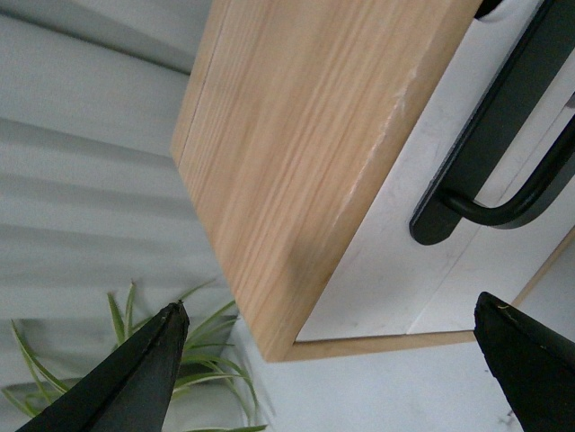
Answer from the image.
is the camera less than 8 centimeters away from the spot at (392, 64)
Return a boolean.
false
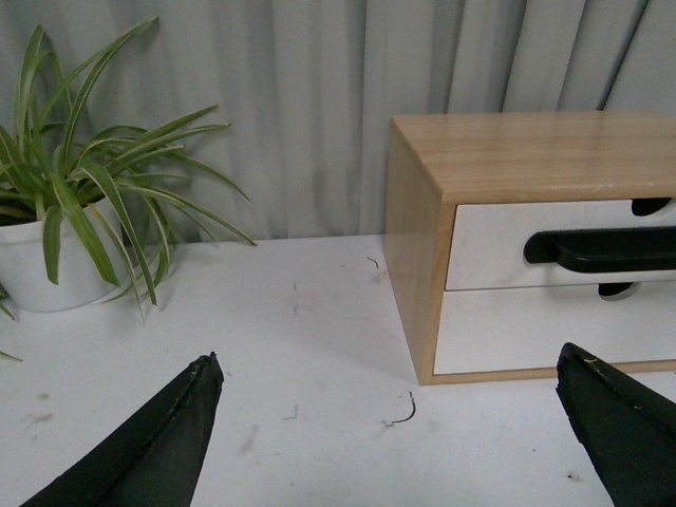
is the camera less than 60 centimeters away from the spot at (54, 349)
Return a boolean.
true
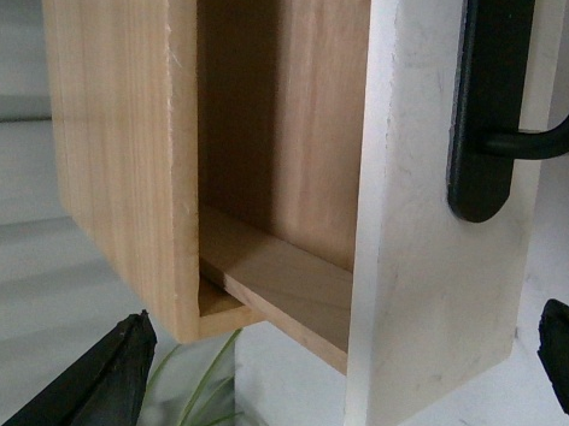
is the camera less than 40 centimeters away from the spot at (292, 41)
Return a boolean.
true
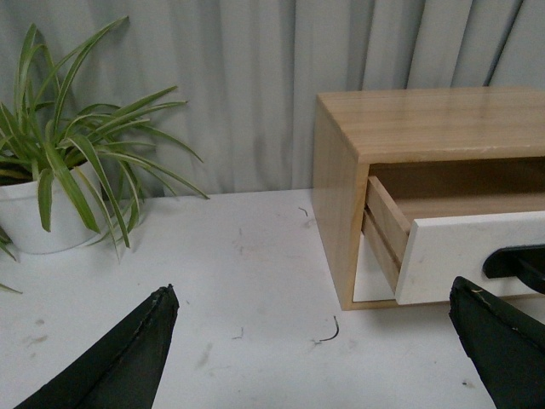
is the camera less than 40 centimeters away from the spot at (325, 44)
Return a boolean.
false
